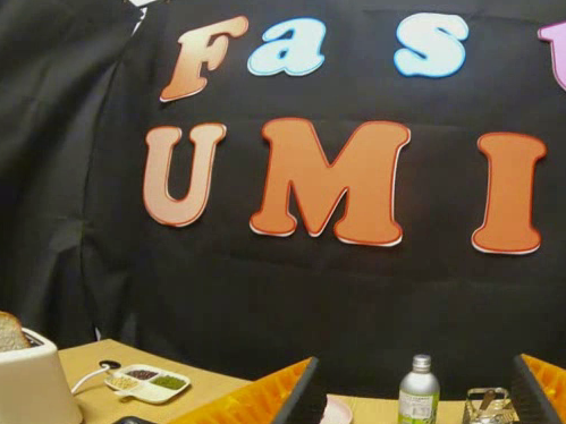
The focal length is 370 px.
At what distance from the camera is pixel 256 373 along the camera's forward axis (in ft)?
2.947

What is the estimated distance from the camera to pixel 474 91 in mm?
798

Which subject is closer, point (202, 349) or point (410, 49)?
point (410, 49)

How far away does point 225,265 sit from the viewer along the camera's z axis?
3.168 feet

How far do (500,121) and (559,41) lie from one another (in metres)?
0.411

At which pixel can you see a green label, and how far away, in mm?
(417, 401), 452 mm

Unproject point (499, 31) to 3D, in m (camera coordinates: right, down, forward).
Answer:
(0.566, -0.614, 0.816)

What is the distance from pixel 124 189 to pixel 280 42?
0.723m

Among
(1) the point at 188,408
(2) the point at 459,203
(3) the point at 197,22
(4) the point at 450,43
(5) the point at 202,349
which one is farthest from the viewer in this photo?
(3) the point at 197,22

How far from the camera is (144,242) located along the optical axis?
44.01 inches

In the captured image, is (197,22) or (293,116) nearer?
(293,116)

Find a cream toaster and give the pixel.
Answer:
(16, 384)

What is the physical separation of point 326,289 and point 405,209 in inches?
11.05

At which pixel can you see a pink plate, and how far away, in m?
(334, 418), 0.551 m

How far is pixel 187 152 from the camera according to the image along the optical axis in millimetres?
1074

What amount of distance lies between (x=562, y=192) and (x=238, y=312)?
2.884ft

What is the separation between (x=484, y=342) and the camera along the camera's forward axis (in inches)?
27.30

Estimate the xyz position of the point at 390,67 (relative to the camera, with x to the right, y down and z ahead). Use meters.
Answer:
(0.259, -0.443, 0.891)

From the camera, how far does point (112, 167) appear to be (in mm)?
1213

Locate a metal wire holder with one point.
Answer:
[489,418]

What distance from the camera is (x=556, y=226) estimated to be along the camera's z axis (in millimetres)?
682
